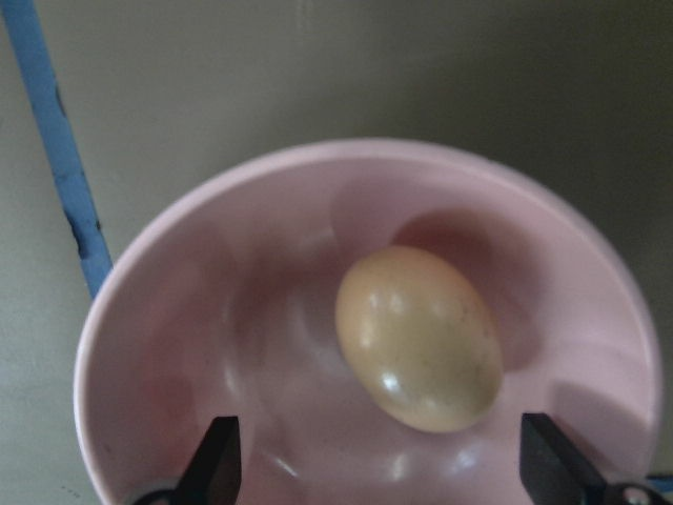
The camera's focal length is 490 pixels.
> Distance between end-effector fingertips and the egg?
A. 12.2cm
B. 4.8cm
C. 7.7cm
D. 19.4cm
B.
